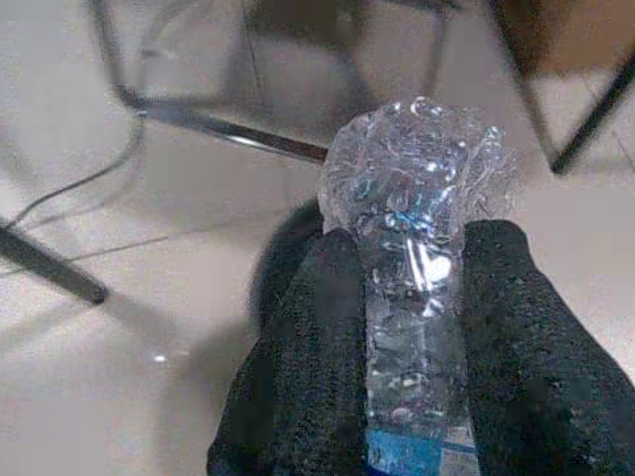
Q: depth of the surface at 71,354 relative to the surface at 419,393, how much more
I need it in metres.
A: approximately 0.62 m
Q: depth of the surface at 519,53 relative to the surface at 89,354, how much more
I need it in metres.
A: approximately 0.14 m
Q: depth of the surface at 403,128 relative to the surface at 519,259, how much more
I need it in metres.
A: approximately 0.03 m
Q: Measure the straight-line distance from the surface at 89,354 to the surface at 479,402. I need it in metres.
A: approximately 0.72 m
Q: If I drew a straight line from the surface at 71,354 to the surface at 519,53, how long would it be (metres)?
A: approximately 0.79 m
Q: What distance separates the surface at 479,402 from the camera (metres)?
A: approximately 0.07 m
